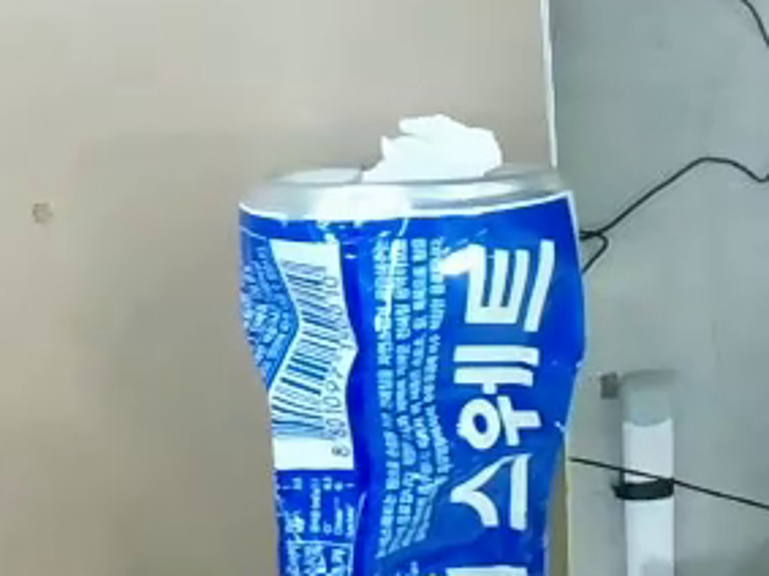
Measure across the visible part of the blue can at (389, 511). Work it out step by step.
Real size ≈ 4.4 cm
Edges: (277, 522), (553, 496)
Size in the image = √((553 − 277)² + (522 − 496)²) = 277 px
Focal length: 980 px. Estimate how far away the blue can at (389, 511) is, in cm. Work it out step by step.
Depth = focal length × real size ÷ size in the image = 980 × 4.4 ÷ 277 = 15.6 cm
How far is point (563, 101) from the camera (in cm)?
104.5
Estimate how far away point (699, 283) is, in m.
1.12
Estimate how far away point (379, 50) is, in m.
0.17
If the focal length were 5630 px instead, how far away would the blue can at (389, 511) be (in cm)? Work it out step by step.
Depth = focal length × real size ÷ size in the image = 5630 × 4.4 ÷ 277 = 89.4 cm
